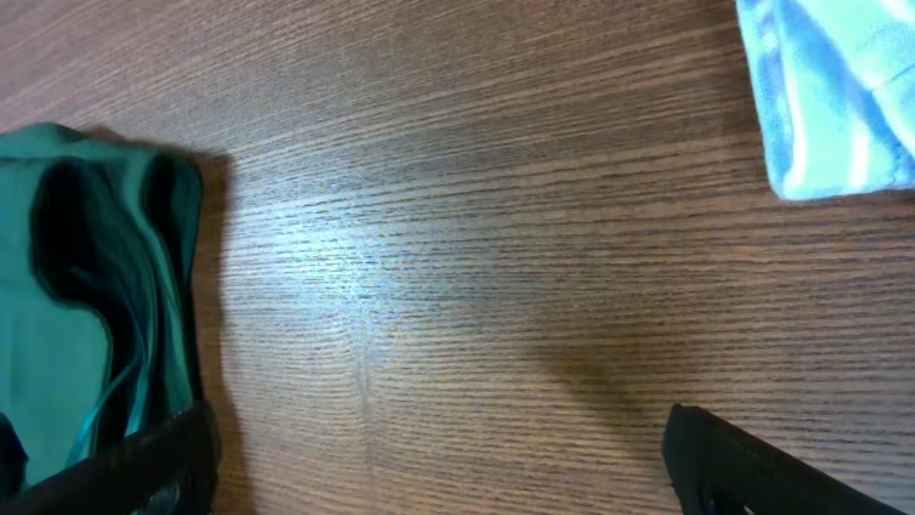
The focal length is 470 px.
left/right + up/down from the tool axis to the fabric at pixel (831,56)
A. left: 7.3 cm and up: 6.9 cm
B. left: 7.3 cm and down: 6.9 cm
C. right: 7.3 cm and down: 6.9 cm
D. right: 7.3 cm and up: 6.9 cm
D. right: 7.3 cm and up: 6.9 cm
